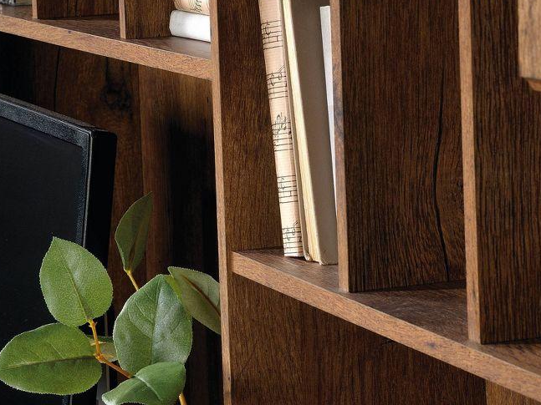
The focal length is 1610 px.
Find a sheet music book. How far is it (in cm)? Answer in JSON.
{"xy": [277, 71], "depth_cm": 117.0}
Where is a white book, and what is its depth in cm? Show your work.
Location: (329, 83)
Opposite edges: (324, 6), (336, 205)
Size in the image = sqrt((336 - 324)**2 + (205 - 6)**2) = 199 px
Physical size ~ 14.3 cm
Distance from the camera = focal length * physical size / size in the image = 1610 * 14.3 / 199 = 115.7 cm
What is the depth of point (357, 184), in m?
1.10
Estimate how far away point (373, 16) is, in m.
1.09
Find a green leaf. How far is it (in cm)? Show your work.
Location: (152, 327)
Opposite edges: (134, 372), (167, 282)
Size in the image = sqrt((167 - 134)**2 + (372 - 282)**2) = 96 px
Physical size ~ 7.7 cm
Distance from the camera = focal length * physical size / size in the image = 1610 * 7.7 / 96 = 129.1 cm
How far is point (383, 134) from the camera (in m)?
1.10
